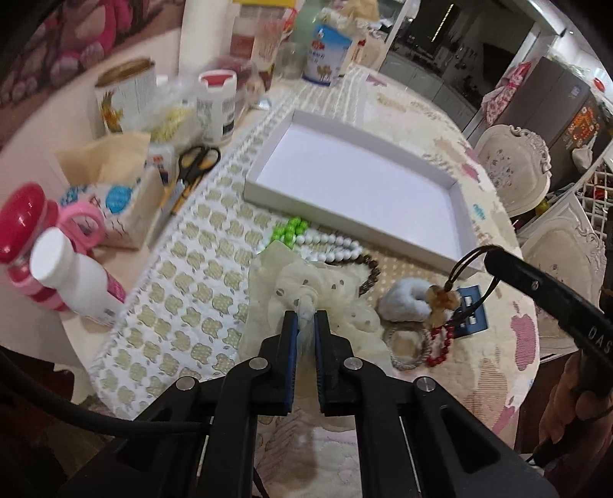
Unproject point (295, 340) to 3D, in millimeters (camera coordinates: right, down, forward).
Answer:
(-5, 37, 99)

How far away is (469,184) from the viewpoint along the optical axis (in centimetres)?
46.2

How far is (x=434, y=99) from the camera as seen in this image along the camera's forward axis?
2435mm

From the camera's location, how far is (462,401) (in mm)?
207

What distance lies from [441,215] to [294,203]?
263mm

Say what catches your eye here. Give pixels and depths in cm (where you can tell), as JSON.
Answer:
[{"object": "cream scrunchie", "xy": [329, 291], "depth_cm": 12.5}, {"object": "patterned tablecloth", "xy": [184, 291], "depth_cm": 19.9}, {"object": "pendant cord", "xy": [465, 262]}, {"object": "white box", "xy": [451, 184], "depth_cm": 38.6}]

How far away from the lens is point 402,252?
0.909ft

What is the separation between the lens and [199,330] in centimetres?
18.7

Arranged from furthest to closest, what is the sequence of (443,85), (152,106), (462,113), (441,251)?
(443,85)
(462,113)
(441,251)
(152,106)

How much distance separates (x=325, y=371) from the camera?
7.6cm

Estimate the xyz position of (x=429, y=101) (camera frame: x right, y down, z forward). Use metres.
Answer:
(0.550, -0.698, 0.780)

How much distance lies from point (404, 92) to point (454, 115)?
6.988 feet

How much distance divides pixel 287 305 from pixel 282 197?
15.5 centimetres

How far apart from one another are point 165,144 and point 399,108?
65.5 cm

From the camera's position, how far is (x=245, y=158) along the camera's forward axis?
296 mm

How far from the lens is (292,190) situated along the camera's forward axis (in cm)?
28.9

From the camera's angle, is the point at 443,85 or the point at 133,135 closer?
the point at 133,135

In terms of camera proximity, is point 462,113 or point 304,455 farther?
point 462,113
